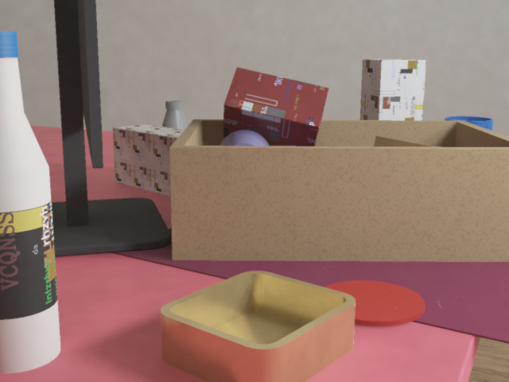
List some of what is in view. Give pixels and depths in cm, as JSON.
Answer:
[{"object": "tray", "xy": [258, 321], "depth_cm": 52.9}, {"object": "box", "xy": [274, 108], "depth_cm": 81.5}]

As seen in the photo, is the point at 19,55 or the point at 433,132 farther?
the point at 19,55

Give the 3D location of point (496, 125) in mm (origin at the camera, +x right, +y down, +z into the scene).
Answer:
(1504, -407, 4014)

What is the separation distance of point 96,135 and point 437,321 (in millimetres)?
312

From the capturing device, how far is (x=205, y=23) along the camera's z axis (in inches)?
150.16

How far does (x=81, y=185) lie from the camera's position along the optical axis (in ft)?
2.496

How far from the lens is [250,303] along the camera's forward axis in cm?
54.6

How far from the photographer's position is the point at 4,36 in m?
0.418

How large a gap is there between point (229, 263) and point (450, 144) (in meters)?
0.405

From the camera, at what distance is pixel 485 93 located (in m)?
3.968

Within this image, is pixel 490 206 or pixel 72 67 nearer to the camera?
pixel 490 206

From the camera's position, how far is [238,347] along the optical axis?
0.415 metres

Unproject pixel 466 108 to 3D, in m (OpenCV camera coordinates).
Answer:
(1.306, -0.507, 3.984)

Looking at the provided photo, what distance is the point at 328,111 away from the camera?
3956mm

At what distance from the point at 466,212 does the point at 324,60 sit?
3.322 meters

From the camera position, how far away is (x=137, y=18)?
3794 mm

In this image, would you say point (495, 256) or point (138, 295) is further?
point (495, 256)

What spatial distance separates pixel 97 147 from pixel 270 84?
390 mm
